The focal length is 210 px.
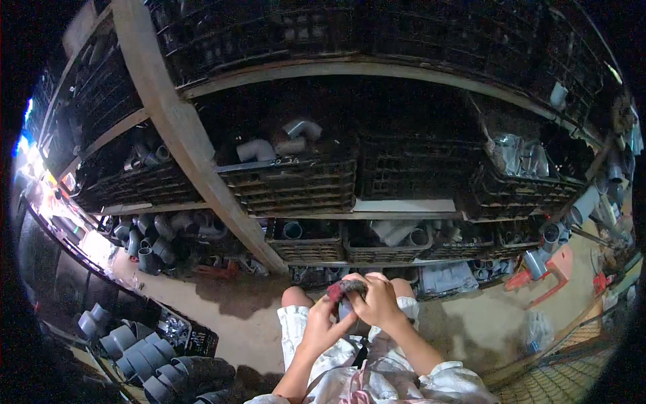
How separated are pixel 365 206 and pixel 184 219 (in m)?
0.680

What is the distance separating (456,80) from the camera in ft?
0.784

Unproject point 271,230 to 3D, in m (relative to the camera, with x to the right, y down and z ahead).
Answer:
(-0.228, 0.106, 0.733)

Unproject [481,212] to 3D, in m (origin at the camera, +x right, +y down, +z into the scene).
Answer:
(0.414, 0.031, 0.473)

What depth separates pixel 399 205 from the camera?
0.544 metres

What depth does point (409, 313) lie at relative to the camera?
52.7 cm

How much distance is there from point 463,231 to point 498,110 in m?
0.528

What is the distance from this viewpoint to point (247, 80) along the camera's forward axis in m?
0.256

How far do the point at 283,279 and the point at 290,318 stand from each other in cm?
45.0

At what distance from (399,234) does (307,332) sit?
0.472 meters

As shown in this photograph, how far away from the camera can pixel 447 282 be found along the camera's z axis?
0.823 meters

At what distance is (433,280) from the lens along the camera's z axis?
2.803 feet

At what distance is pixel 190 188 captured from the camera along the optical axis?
1.590 ft

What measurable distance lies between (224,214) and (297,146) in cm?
33.7

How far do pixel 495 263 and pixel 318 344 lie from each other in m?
1.041

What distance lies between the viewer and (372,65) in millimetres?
242

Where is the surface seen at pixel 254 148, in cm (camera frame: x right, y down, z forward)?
(-17.4, -11.8, 42.3)

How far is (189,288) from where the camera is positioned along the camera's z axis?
3.432 feet
